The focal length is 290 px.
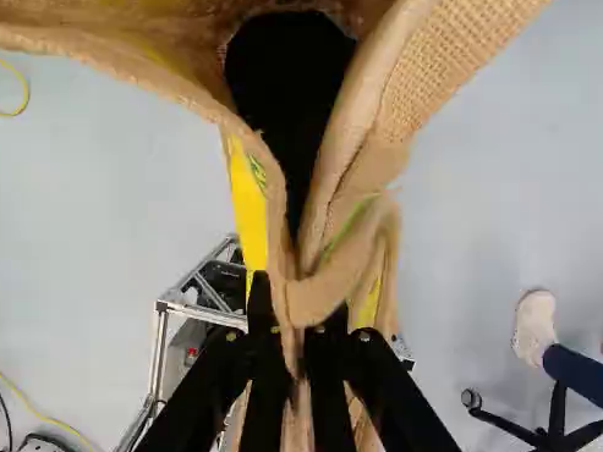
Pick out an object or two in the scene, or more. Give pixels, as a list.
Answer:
- bag [310, 276]

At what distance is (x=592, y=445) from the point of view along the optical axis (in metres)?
1.25

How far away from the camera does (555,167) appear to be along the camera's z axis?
3.320ft

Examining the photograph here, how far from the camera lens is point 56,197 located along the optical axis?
1.18 m

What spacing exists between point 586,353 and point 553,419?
294mm

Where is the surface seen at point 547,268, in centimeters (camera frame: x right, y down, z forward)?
(91.9, 15.7, 110.3)

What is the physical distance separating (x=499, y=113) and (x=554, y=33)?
11.39 inches

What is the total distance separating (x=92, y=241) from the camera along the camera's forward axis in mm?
1212

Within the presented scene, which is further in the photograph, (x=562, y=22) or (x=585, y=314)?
(x=585, y=314)

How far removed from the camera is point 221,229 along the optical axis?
116.1 centimetres

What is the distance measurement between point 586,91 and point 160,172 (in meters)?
1.53

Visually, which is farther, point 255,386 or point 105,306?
point 105,306

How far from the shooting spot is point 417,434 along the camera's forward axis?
92 millimetres

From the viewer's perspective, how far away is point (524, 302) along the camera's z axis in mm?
1132

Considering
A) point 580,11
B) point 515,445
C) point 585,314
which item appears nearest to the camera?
point 580,11

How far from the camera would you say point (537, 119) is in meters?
0.98

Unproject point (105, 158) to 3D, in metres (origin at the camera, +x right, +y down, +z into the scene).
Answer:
(-0.771, -0.268, 1.123)

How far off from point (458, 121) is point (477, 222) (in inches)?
14.73
